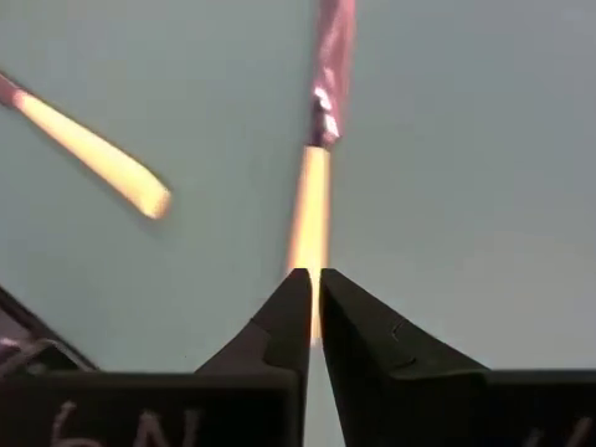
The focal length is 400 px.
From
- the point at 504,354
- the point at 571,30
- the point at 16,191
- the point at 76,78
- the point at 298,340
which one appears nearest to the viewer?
the point at 298,340

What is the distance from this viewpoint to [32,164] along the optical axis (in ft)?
0.816

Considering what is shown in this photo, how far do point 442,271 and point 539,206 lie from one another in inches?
2.06

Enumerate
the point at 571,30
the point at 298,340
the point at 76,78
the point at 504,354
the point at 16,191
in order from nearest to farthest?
the point at 298,340, the point at 571,30, the point at 504,354, the point at 76,78, the point at 16,191

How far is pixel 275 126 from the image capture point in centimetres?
20.8

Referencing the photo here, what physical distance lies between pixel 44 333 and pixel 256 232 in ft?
0.586

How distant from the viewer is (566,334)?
0.197 meters

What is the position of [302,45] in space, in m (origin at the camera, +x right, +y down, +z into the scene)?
(0.002, -0.087, 0.196)

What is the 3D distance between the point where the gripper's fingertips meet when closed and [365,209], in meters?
0.104

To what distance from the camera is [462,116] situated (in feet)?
0.614

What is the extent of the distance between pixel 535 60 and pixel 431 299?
11.9 cm

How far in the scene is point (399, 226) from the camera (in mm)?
204

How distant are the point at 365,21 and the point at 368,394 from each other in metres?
0.171

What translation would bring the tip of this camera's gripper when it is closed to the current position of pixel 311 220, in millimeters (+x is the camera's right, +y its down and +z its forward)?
(1, -20, 102)

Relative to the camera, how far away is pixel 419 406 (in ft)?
0.168

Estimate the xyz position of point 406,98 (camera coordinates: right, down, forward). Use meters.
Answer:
(0.051, -0.058, 0.191)

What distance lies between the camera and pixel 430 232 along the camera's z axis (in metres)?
0.202

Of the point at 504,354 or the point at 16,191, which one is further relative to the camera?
the point at 16,191

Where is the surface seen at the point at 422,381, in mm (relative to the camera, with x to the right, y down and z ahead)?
(17, 21, 54)

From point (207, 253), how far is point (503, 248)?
155 mm

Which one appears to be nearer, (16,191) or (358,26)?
(358,26)

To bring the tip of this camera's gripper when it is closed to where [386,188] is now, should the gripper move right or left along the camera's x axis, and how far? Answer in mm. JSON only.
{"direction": "right", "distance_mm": 38}

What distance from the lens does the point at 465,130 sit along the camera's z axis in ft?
0.617

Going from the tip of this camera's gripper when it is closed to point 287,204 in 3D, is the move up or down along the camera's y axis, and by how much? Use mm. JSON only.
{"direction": "up", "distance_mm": 29}

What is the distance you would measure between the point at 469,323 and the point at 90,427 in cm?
20.5

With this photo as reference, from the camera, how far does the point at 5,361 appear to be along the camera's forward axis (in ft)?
0.910

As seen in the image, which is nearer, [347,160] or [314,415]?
[347,160]
